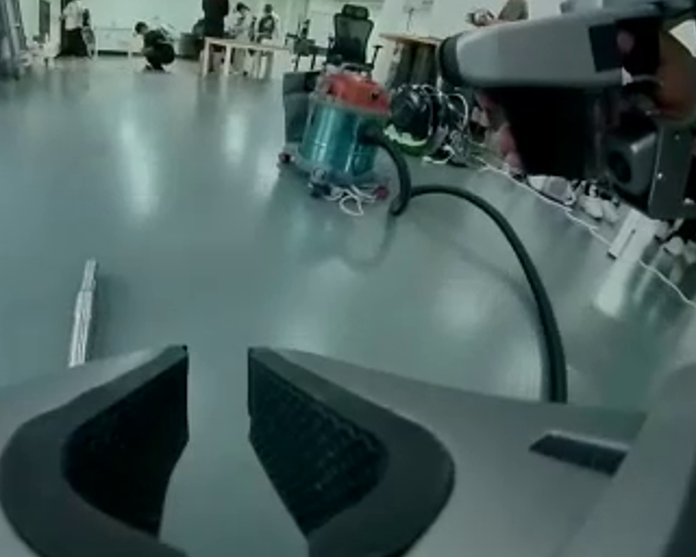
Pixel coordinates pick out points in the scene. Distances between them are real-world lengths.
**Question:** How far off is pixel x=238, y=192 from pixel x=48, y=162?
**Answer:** 735 millimetres

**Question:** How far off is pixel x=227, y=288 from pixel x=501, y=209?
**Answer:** 1480 millimetres

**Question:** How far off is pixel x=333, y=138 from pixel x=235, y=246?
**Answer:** 575 millimetres

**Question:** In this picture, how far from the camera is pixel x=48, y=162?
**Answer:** 787 millimetres

